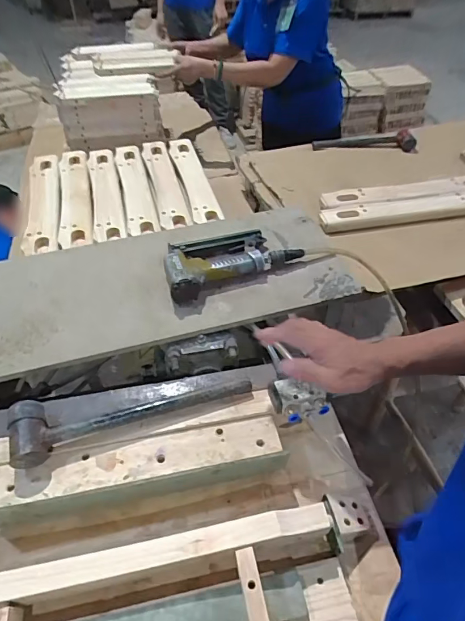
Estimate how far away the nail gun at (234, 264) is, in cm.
74.5
